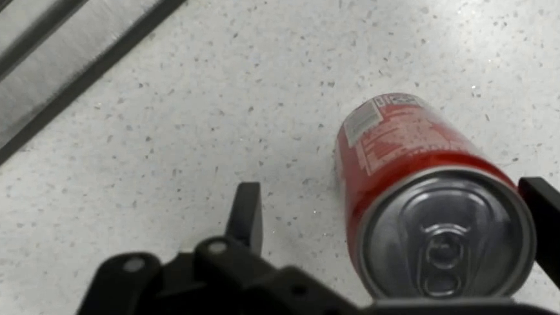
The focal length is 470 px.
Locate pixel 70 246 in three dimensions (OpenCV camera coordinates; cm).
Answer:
(-11.2, 4.7, 25.9)

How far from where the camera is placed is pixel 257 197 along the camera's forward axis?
0.484 feet

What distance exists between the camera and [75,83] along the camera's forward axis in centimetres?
23.1

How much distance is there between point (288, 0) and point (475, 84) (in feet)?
0.327

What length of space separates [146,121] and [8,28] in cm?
7.6

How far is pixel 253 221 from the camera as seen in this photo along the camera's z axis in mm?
134

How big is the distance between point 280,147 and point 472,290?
4.82 inches

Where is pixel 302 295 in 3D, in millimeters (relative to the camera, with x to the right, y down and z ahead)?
(4, 26, 91)

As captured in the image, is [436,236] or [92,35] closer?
[436,236]

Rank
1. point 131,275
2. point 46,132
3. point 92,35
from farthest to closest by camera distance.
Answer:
1. point 46,132
2. point 92,35
3. point 131,275

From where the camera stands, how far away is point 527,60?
22.3 centimetres

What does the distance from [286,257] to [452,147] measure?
0.138 m

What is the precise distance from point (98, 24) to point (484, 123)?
0.630 feet

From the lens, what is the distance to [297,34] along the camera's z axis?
22.2cm

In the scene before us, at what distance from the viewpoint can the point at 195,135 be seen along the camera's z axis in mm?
238

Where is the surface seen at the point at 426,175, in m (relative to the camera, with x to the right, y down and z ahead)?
(0.042, 0.005, 0.135)

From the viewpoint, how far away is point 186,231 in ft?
0.837

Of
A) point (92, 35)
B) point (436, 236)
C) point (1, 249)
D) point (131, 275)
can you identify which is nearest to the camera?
point (131, 275)

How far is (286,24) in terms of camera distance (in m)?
0.221

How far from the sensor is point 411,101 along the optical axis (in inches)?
8.13

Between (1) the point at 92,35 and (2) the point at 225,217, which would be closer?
(1) the point at 92,35

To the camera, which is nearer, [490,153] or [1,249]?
[490,153]

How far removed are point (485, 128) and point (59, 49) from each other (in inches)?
8.25
